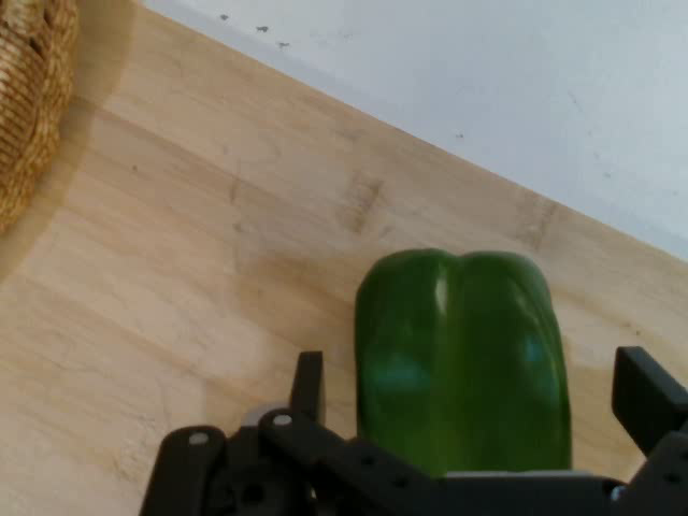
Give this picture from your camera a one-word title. Pepper
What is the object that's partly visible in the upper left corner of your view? Something woven, likely a wicker basket
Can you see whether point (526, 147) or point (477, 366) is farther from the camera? Point (526, 147)
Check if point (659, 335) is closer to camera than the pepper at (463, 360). No
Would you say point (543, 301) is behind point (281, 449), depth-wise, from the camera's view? Yes
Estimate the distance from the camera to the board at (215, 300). 25.0 centimetres
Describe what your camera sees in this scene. A shiny green bell pepper sits on a light wooden surface, between the black fingers of my gripper. Part of a woven, tan object shows at the left edge. A plain whitish surface fills the upper right, beyond the edge of the wood.
